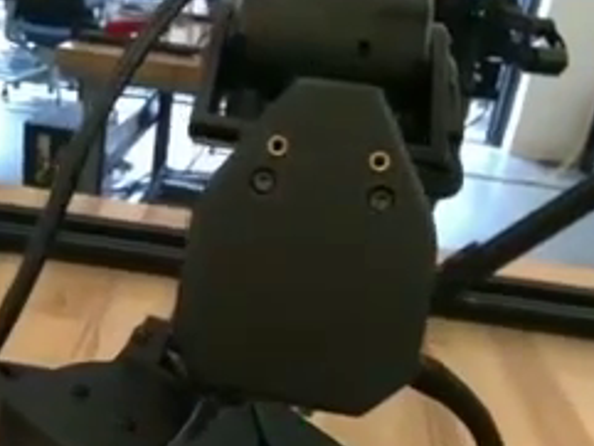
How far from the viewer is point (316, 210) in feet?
0.633

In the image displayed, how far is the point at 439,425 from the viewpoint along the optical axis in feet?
1.702

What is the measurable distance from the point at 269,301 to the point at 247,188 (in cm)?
2.8

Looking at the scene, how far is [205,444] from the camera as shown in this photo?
0.088 meters

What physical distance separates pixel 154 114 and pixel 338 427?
2647 millimetres

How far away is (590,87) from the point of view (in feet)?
15.403

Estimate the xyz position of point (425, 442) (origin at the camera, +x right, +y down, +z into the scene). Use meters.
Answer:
(0.077, 0.135, 0.496)

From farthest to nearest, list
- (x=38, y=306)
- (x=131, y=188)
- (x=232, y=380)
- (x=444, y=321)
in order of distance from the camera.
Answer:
(x=131, y=188) → (x=444, y=321) → (x=38, y=306) → (x=232, y=380)

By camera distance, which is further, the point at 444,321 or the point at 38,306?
the point at 444,321

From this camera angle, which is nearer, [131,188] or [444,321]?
[444,321]

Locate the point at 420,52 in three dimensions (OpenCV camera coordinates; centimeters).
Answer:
(3.2, -4.5, 22.9)

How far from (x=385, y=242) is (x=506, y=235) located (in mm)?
501

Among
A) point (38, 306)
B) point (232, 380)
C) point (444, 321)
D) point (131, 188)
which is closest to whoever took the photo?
point (232, 380)

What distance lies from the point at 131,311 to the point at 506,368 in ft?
0.930

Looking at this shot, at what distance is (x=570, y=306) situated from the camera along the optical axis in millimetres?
710

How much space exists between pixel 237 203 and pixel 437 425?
367 millimetres

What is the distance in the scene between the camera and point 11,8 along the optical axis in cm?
352.4

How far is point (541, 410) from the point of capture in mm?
561

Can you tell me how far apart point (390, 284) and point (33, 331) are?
40.8cm

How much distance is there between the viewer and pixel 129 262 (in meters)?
0.671

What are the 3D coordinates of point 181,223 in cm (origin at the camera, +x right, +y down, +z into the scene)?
(-11.6, 0.1, 78.2)

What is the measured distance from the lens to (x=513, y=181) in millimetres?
4403
